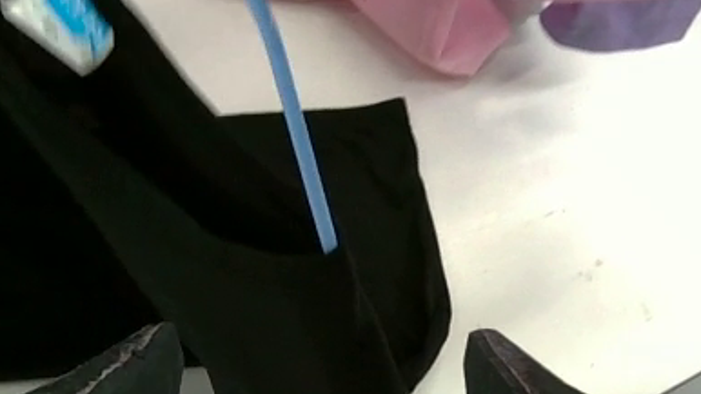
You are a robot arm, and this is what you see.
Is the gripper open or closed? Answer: Open
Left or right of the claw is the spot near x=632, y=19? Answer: right
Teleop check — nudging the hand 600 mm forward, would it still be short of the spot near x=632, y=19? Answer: no
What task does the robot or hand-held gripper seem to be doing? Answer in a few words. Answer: Handling or folding fabric items
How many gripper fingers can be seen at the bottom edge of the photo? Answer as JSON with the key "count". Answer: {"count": 2}
